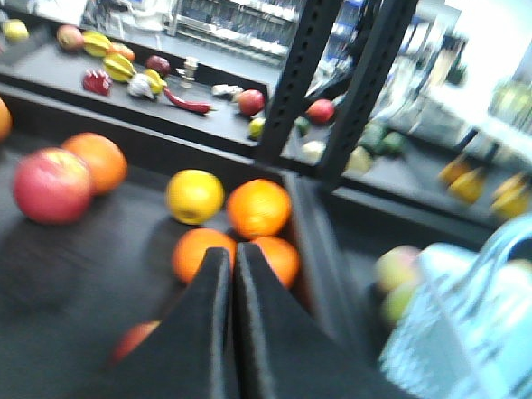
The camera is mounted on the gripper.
How far must I push the gripper forward so the fingertips line up with the basket seen at (461, 342)? 19.1 cm
How far sideways must you move the gripper to be aligned with the basket seen at (461, 342)? 19.4 cm to the right
Which vertical adjustment, up or down in the camera picture, aims the jaws straight at the basket seen at (461, 342)? down
